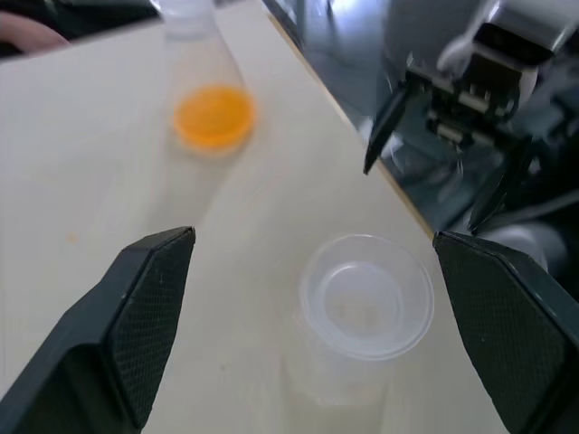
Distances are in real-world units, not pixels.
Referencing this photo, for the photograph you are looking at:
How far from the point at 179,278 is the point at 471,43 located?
0.710 ft

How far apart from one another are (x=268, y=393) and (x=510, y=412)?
218mm

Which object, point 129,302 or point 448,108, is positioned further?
point 448,108

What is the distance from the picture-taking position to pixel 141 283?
6.7 cm

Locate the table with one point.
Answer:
(100, 182)

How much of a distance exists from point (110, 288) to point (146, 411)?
2.5 centimetres

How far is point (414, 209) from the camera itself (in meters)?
0.358

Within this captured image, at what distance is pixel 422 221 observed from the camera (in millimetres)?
348

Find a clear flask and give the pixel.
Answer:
(200,72)

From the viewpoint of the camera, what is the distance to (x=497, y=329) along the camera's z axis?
0.072 meters

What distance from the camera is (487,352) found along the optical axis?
0.250ft

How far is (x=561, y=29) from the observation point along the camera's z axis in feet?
0.582

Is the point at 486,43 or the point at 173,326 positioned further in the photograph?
the point at 486,43

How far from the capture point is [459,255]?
9.0 centimetres

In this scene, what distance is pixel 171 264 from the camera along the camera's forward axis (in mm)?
82

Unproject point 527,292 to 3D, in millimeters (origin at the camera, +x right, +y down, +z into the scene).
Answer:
(45, 14, 65)

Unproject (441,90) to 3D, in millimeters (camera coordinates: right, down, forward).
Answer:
(104, -83, 232)

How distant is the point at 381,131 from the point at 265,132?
18.1cm
